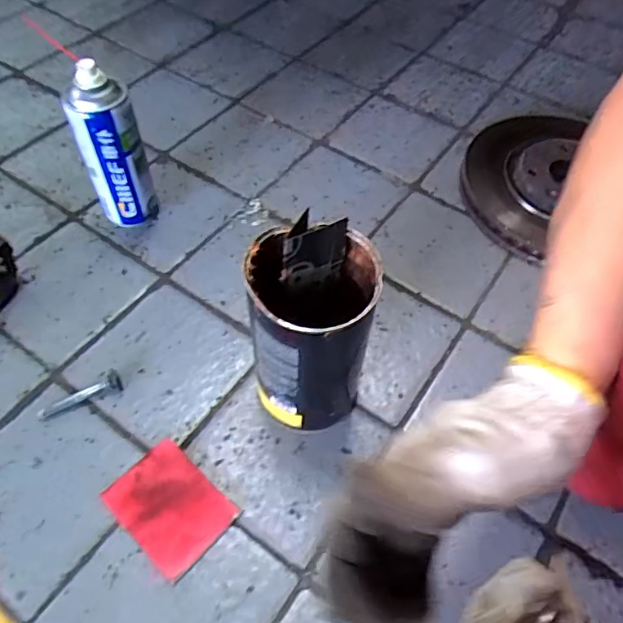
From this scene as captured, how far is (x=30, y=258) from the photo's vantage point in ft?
1.937

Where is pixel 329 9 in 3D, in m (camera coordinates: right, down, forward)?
(0.032, -0.547, 0.929)

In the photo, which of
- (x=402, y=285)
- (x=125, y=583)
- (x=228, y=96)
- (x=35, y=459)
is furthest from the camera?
(x=228, y=96)

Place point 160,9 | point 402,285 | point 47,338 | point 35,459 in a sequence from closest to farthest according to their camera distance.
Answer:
point 35,459 → point 47,338 → point 402,285 → point 160,9

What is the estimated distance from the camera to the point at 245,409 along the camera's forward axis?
19.57 inches

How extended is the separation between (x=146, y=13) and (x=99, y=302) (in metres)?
0.620

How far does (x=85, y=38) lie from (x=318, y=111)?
1.388 ft

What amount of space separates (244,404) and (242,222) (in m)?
0.248

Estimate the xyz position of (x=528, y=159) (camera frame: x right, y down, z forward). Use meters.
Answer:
(0.288, -0.202, 0.680)

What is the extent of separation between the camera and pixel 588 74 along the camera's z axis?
2.772 ft

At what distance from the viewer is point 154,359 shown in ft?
1.727

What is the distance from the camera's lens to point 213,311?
1.843 feet

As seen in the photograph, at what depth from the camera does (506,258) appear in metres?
0.627

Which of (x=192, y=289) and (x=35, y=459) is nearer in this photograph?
(x=35, y=459)

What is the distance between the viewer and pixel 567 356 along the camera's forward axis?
0.269 metres

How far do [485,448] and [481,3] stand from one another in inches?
40.81

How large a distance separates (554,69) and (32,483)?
0.956 metres

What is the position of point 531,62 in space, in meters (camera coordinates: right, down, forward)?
(0.378, -0.428, 0.882)

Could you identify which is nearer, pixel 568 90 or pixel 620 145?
pixel 620 145

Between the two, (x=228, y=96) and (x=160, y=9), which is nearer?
(x=228, y=96)

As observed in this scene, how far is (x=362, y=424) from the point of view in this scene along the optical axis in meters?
0.496

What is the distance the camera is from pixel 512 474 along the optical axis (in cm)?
22.8

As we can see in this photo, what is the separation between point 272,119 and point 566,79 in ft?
1.631
